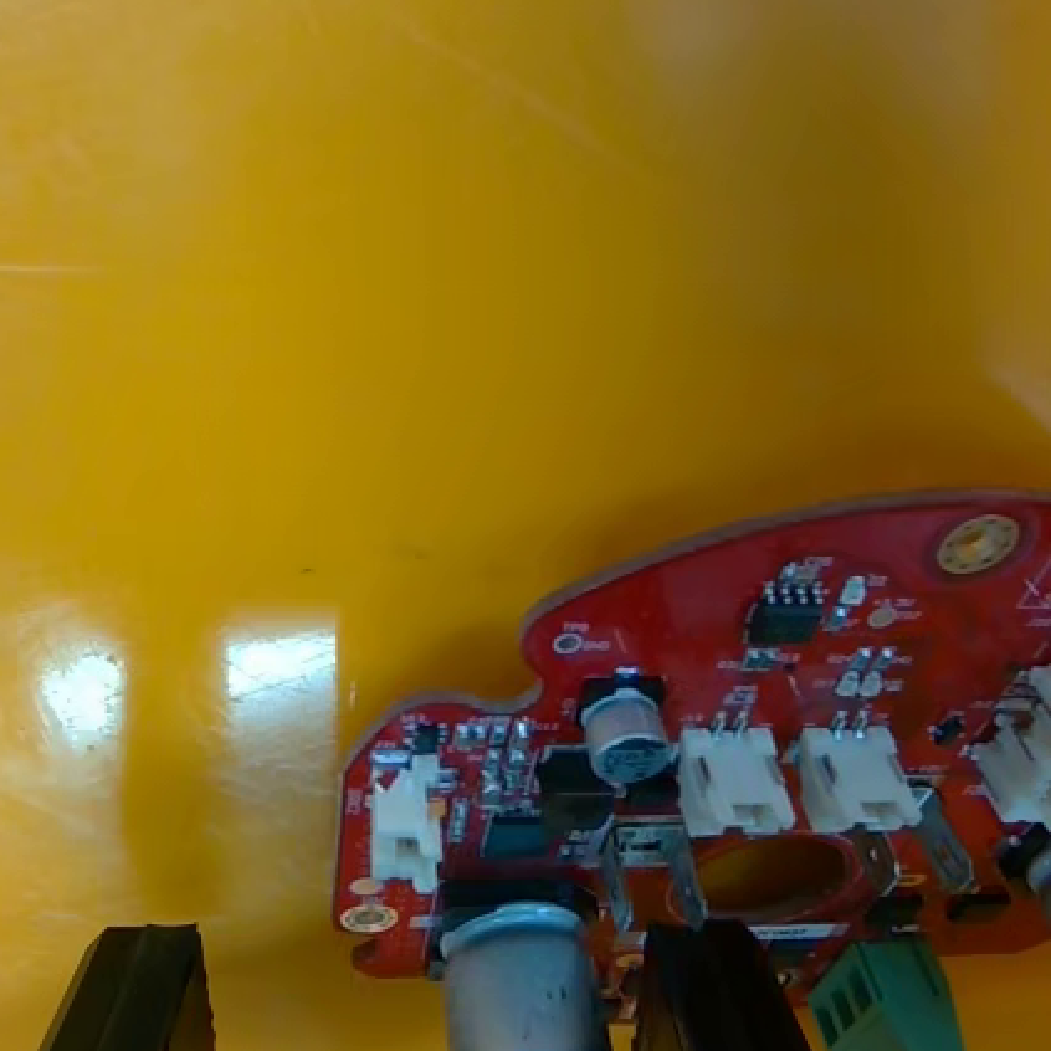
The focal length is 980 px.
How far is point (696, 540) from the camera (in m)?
0.072
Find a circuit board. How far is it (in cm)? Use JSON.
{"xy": [928, 629], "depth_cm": 7.8}
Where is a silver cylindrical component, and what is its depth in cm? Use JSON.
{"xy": [523, 1010], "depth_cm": 9.0}
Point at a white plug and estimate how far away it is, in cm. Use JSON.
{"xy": [716, 783], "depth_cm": 8.1}
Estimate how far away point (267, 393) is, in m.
0.077
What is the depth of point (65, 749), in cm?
9.4
